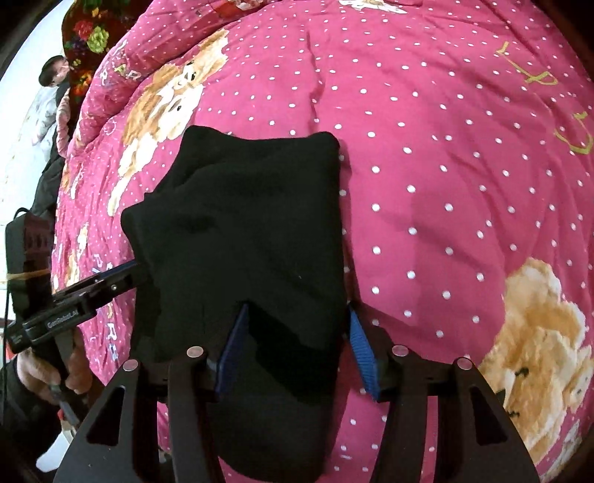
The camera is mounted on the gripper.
At what distance from the camera does pixel (x=216, y=135) appear?
Answer:
13.5 cm
Find the distance between pixel (x=289, y=133) and the camera.
Answer:
13.0 cm
Camera-to-pixel (x=394, y=335) range?
Answer:
9.6 cm
How far off is pixel (x=321, y=72) from whoever took this picture?
Answer:
12.9 cm
Camera distance of pixel (x=399, y=336)?
Answer:
9.6 cm
